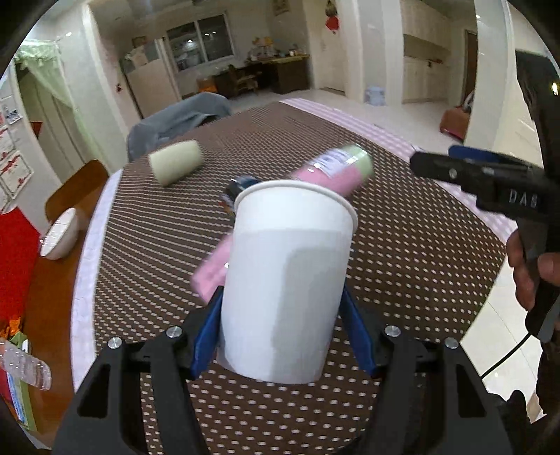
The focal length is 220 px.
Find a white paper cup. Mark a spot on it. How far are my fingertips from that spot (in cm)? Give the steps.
Where the fingertips would meet: at (281, 290), depth ≈ 13.1 cm
White paper cup: at (294, 229), depth ≈ 8.8 cm
Forward = object depth − fingertip depth = 8.8 − 13.1 = -4.3 cm
Right of the fingertips ≈ 0.6 cm
Down from the fingertips ≈ -3.7 cm
Straight-line distance = √(forward² + right² + down²) = √((-4.3)² + 0.6² + (-3.7)²) = 5.7 cm
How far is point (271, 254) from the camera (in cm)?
8.7
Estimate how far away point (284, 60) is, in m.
2.891
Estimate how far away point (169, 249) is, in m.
0.288
